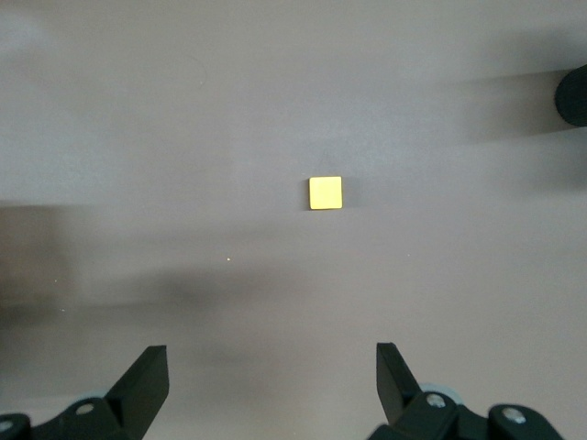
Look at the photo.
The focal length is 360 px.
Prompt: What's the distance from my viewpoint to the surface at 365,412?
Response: Somewhere near 64.7 centimeters.

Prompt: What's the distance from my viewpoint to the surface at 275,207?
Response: Somewhere near 60.4 centimeters.

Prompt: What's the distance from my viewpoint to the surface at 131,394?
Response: Somewhere near 11.7 centimeters.

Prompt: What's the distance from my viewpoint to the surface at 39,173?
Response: Somewhere near 60.4 centimeters.

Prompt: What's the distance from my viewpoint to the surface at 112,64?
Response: Somewhere near 58.0 centimeters.

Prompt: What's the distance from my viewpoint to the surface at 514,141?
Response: Somewhere near 58.2 centimeters.

